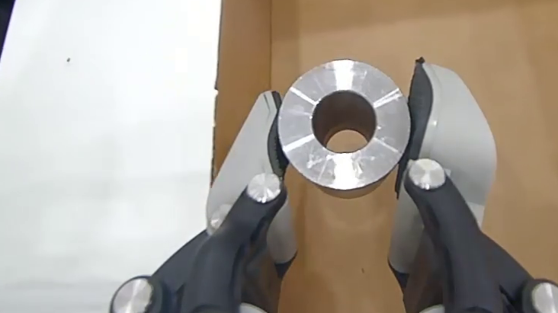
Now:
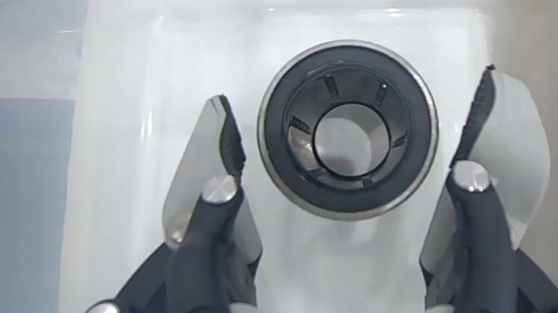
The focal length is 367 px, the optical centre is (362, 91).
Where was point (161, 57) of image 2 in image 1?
out of view
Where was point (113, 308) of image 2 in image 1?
on the gripper
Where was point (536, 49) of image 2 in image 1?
out of view
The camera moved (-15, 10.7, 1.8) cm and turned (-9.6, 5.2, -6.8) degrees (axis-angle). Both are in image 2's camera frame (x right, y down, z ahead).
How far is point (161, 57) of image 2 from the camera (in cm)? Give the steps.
Match in image 1: out of view, so can't triangulate
Depth by eye: about 17.9 cm
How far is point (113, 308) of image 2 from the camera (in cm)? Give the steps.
Match in image 1: it moves with the camera, so can't triangulate
Depth by eye: about 6.8 cm
